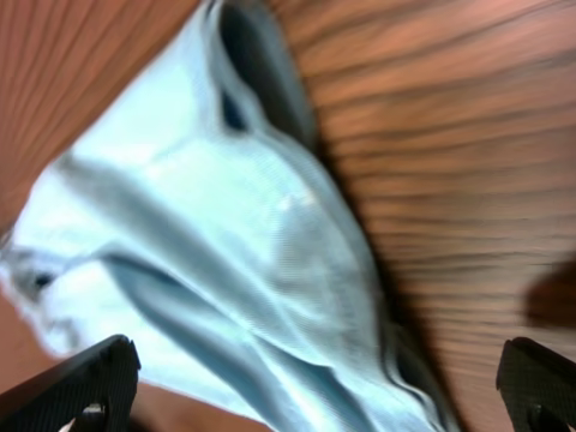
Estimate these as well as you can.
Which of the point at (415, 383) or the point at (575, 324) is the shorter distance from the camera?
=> The point at (575, 324).
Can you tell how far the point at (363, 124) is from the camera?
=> 0.101m.
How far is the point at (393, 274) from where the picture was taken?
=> 0.119m.
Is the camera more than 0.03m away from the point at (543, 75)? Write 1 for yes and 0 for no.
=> 1
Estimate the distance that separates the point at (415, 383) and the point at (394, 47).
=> 0.106m.
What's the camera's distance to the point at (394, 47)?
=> 0.086m.
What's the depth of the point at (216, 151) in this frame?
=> 0.131m.
